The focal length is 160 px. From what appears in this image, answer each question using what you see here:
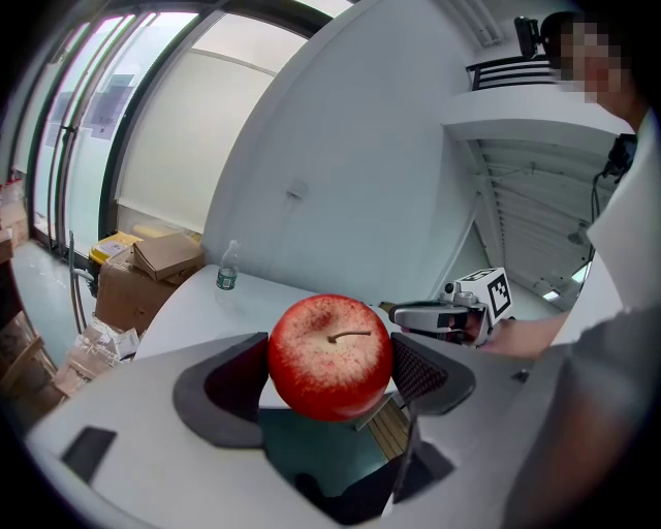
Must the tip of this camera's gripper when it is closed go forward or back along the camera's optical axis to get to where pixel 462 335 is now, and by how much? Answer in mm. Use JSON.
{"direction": "forward", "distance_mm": 83}

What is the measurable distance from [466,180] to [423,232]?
0.976m

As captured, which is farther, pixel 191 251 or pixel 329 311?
pixel 191 251

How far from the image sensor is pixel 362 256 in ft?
3.523

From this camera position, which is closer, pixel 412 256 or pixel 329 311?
pixel 329 311

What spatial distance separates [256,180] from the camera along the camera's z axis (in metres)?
0.648

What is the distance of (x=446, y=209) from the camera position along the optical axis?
131.3 centimetres

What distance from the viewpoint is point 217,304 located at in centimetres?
46.8

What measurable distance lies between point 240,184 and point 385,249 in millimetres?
1022

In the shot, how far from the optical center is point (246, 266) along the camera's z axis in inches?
30.86

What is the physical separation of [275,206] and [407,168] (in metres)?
0.935

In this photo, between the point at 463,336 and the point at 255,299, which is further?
the point at 255,299

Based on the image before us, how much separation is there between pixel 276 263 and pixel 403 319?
2.545 feet

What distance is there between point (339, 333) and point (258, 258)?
0.825 meters

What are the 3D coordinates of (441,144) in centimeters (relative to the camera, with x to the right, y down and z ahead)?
(96.0, -102.6, 98.0)

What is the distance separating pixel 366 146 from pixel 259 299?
99.4cm

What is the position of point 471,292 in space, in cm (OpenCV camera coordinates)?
(22.5, 4.8, 19.6)

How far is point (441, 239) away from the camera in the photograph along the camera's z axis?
4.811 ft

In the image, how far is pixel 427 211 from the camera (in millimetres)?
1187

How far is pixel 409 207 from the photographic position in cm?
108.3

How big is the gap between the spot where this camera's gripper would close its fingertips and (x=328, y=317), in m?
0.038

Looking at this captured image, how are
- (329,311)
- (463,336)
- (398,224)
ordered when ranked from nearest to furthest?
(329,311)
(463,336)
(398,224)

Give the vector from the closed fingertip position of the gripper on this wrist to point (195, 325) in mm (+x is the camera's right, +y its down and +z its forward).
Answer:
(-395, 129, 237)

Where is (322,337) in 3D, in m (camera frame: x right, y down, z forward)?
(-0.004, 0.038, 0.074)

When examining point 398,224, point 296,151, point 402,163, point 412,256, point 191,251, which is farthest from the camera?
point 412,256

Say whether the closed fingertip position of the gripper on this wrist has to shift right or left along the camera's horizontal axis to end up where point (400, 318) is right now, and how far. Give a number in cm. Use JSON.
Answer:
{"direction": "right", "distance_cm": 8.6}

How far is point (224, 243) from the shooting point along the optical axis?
69.4 centimetres
